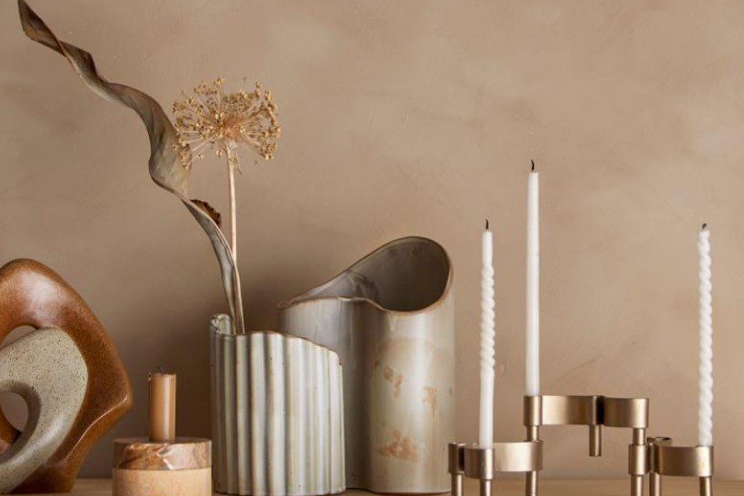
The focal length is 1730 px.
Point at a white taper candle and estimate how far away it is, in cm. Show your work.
Position in the image: (532, 282)
Opposite edges: (532, 161), (532, 396)
Span in pixels = 396 - 161 = 235 px
Real span ~ 24.2 cm
Distance from the camera = focal length * real span / span in pixels = 1730 * 24.2 / 235 = 178.2 cm
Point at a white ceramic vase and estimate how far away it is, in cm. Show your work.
Position in the image: (275, 413)
Opposite edges: (225, 314), (298, 494)
Span in pixels = sqrt((298 - 225)**2 + (494 - 314)**2) = 194 px
Real span ~ 20.4 cm
Distance from the camera = focal length * real span / span in pixels = 1730 * 20.4 / 194 = 181.9 cm
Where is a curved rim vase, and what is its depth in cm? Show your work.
Position in the image: (389, 362)
Opposite edges: (378, 248), (404, 492)
Span in pixels = sqrt((404 - 378)**2 + (492 - 248)**2) = 245 px
Real span ~ 26.1 cm
Distance from the camera = focal length * real span / span in pixels = 1730 * 26.1 / 245 = 184.3 cm
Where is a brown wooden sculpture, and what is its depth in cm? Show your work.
Position in the image: (38, 312)
Opposite edges: (17, 261), (67, 490)
Span in pixels = sqrt((67 - 17)**2 + (490 - 261)**2) = 234 px
Real span ~ 25.2 cm
Distance from the camera = focal length * real span / span in pixels = 1730 * 25.2 / 234 = 186.3 cm
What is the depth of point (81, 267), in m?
2.068
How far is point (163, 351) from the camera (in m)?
2.062
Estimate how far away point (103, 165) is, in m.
2.067
